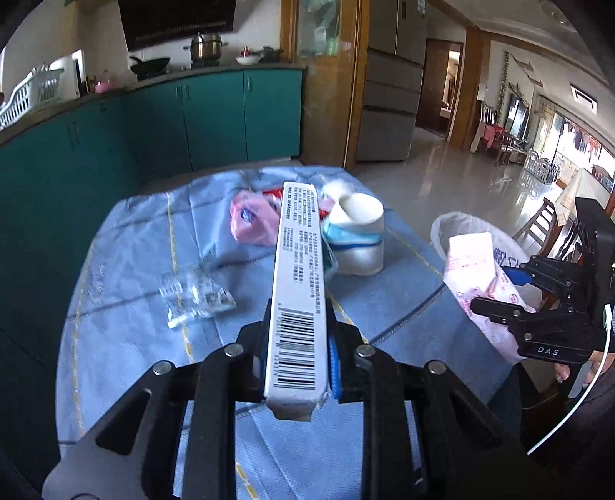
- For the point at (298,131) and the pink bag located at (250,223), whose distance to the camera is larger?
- I'd go with the point at (298,131).
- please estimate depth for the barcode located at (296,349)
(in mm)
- Estimated at 81 millimetres.
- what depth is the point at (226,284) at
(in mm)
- Somewhere near 260 millimetres.
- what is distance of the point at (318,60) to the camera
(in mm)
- About 1175 millimetres.
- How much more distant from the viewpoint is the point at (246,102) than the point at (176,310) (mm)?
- Something like 1144 millimetres.
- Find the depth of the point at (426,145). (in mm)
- Estimated at 2708 millimetres.
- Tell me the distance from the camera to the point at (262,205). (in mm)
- About 278 millimetres.
